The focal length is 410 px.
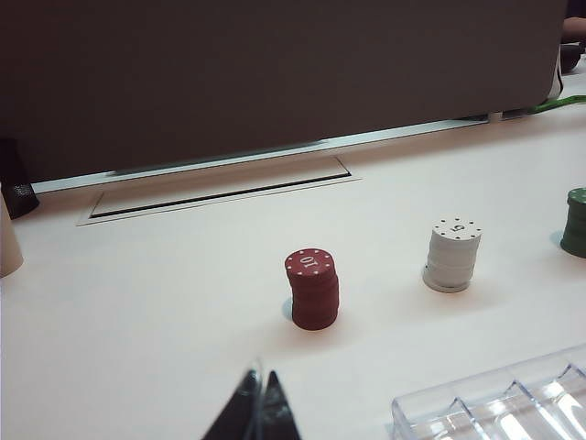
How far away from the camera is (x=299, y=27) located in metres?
0.61

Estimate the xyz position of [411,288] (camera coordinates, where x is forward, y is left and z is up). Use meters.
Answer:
(0.366, -0.097, -0.059)

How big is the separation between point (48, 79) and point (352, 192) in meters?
0.45

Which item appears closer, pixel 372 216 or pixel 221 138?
pixel 372 216

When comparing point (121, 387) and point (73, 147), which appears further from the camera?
point (73, 147)

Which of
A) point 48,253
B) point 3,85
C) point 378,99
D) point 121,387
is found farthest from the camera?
point 378,99

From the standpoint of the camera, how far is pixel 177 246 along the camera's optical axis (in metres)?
0.47

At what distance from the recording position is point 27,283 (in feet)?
1.41

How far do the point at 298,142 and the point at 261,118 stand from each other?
0.07 m

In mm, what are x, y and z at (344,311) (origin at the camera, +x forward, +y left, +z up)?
(347, -37, -75)

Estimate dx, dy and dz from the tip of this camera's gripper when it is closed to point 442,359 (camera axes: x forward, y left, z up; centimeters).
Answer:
(19.8, -10.9, -5.9)

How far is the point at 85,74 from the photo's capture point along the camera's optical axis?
585mm

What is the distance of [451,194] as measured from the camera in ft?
1.71

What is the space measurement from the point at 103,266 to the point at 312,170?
0.32 metres

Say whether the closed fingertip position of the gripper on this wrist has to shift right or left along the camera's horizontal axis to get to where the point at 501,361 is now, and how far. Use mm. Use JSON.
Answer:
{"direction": "right", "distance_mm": 147}

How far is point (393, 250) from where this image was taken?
0.42m

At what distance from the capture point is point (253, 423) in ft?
0.28

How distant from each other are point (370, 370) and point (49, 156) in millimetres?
579

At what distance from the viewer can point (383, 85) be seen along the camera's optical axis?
0.68 m

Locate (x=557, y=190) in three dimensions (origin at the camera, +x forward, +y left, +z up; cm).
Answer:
(50.4, -30.9, 3.7)

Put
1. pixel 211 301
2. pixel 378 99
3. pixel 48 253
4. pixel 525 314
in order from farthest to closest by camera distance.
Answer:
pixel 378 99
pixel 48 253
pixel 211 301
pixel 525 314

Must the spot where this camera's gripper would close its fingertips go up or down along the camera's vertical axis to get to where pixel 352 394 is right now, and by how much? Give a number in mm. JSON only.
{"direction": "down", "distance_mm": 76}

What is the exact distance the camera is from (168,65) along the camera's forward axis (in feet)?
1.97

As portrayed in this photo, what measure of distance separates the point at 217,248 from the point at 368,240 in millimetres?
165

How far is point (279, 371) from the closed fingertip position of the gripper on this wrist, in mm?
214

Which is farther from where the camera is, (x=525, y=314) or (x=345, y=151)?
(x=345, y=151)

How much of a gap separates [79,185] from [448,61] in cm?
63.4
